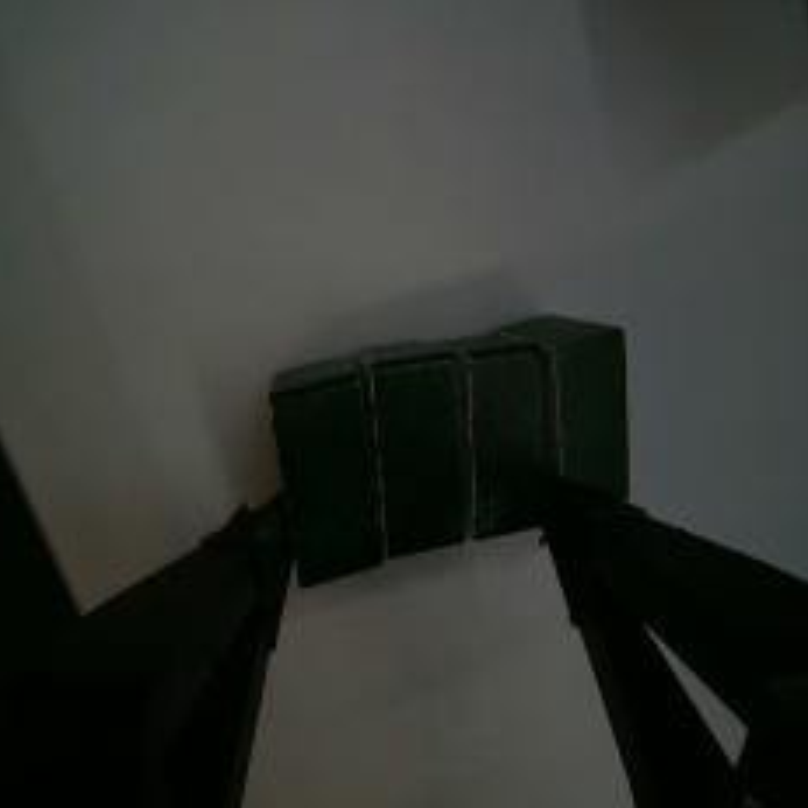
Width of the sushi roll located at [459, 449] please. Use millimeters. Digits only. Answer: 22
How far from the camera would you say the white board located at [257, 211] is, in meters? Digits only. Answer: 0.17
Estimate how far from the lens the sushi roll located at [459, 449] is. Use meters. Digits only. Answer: 0.14
